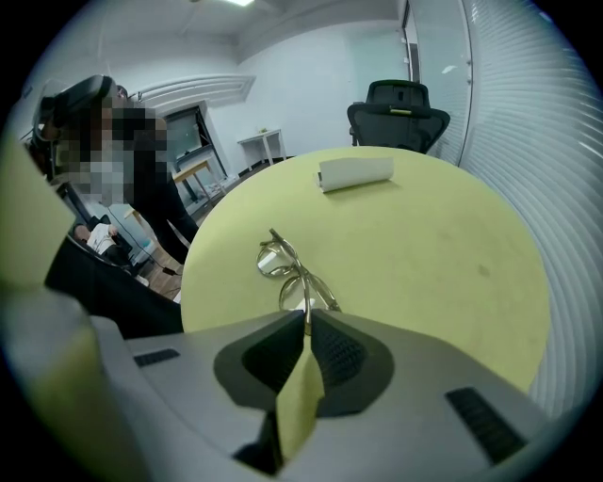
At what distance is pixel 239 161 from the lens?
9.307ft

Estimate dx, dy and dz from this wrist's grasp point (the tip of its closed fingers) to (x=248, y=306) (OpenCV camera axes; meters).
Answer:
(-0.058, 0.022, 0.038)

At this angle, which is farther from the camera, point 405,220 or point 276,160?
point 276,160

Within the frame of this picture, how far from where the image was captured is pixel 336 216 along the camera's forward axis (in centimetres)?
22.6

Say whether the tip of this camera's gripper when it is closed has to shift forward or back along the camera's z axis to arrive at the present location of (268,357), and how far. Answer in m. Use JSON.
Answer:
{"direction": "back", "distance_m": 0.040}

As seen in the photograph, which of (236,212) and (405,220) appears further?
(236,212)

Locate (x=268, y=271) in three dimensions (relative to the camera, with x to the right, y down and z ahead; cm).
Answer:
(-4.8, 3.9, 17.2)

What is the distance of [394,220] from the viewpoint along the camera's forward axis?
0.648ft

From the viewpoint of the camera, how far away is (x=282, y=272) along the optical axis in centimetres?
16.7

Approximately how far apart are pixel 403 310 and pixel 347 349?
0.085 meters

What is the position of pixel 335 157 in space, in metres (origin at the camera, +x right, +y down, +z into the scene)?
(0.104, -0.291, 0.451)

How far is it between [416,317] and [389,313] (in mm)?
28

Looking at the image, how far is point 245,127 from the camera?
8.569 feet

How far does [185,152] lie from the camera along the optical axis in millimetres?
2081

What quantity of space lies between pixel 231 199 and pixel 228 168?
3.235 m

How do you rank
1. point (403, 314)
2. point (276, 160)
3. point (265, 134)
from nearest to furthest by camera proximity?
point (403, 314) < point (265, 134) < point (276, 160)

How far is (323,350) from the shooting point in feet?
0.285

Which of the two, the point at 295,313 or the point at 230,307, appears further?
the point at 230,307

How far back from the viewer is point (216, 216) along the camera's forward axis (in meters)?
0.307

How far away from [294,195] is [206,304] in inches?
10.15

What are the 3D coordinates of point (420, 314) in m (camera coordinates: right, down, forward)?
(0.111, 0.072, 0.105)

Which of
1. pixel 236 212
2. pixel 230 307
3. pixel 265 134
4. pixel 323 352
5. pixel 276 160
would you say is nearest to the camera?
pixel 323 352

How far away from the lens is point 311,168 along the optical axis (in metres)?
0.403

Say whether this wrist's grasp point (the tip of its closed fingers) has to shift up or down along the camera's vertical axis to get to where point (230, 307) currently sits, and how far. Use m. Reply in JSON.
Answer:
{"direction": "down", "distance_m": 0.026}

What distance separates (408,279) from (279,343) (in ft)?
0.469

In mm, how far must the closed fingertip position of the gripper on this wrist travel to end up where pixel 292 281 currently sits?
52

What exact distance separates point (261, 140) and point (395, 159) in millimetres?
3619
